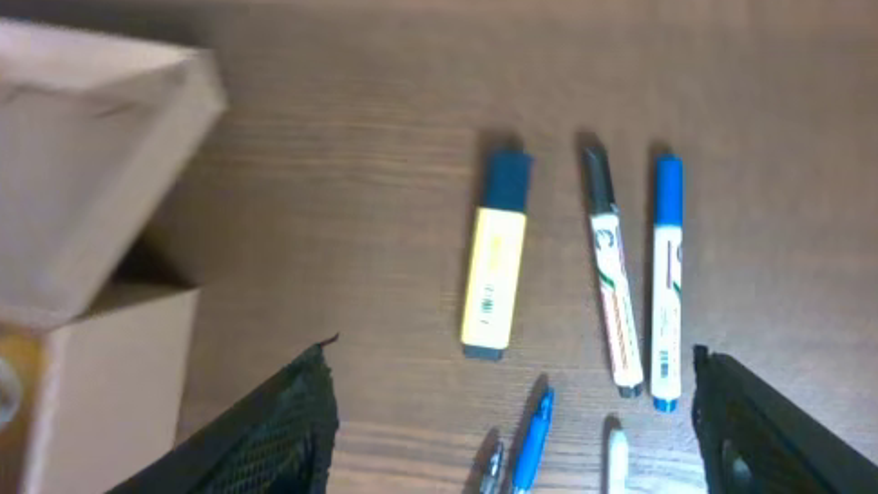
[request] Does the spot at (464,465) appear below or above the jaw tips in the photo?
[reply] below
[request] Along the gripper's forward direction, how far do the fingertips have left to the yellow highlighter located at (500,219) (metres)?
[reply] approximately 0.21 m
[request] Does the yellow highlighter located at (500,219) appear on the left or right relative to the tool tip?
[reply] left
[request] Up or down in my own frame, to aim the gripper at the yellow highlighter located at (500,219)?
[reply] down
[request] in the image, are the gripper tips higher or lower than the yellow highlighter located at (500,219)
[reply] lower
